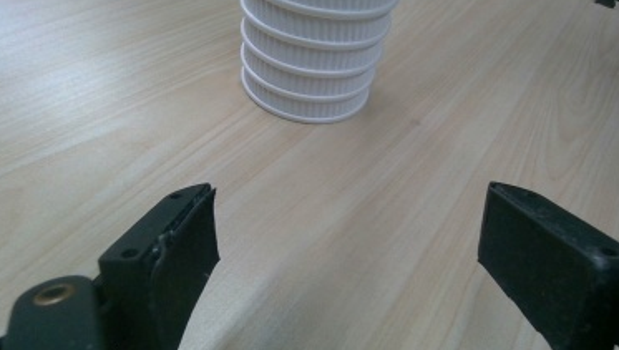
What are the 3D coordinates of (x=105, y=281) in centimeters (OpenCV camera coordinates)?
(-3.6, 1.9, 6.4)

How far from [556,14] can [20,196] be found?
46.2cm

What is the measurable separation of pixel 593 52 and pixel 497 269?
33.8 centimetres

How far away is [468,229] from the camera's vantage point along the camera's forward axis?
0.555ft

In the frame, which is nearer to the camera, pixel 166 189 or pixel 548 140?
pixel 166 189

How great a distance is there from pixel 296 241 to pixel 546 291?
9.7 centimetres

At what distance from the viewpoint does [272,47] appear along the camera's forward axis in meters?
0.173

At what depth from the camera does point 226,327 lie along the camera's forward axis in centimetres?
12.7

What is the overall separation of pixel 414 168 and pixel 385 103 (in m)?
0.053

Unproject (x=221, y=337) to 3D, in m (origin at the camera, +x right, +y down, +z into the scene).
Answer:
(-0.031, 0.057, 0.124)

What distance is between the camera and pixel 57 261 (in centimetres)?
13.3

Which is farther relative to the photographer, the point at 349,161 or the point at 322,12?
the point at 349,161

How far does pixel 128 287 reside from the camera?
64 mm

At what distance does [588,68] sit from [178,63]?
321 mm

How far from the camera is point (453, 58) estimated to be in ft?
0.893

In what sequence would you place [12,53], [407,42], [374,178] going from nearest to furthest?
[374,178] < [12,53] < [407,42]

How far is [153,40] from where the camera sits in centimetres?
23.3

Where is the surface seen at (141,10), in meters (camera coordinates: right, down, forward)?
(-0.117, -0.115, 0.254)

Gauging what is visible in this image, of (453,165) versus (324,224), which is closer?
(324,224)

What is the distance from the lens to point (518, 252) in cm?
8.0

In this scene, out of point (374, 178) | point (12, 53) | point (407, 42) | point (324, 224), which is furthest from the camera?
point (407, 42)

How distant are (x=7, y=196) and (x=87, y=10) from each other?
0.155m

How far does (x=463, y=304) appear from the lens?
144 mm
